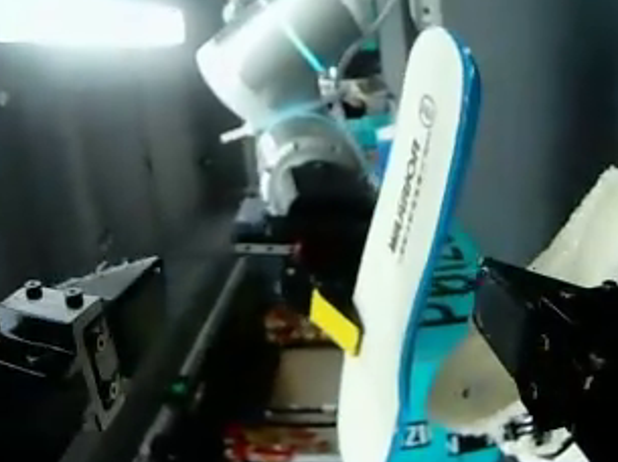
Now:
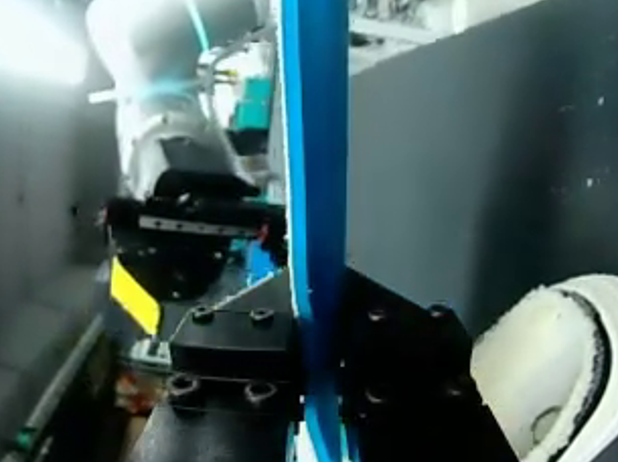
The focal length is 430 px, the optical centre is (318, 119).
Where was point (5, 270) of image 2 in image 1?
[140, 235]
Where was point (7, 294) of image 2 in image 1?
[145, 257]
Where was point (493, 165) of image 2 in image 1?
[571, 58]
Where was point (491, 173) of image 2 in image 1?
[570, 66]
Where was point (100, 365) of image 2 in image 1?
[247, 304]
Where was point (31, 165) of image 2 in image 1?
[150, 130]
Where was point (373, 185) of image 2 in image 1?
hidden
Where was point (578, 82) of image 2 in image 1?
out of view
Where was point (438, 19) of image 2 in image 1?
out of view
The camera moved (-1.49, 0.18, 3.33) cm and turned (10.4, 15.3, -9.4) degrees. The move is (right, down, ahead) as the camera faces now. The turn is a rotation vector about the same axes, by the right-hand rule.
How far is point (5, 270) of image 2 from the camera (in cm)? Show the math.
Same point in image 1: (140, 235)
Lens distortion: too large to triangulate
Depth by eye: about 297.9 cm
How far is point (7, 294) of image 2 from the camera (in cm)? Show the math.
Same point in image 1: (145, 257)
Lens distortion: too large to triangulate
Depth by eye: about 296.9 cm
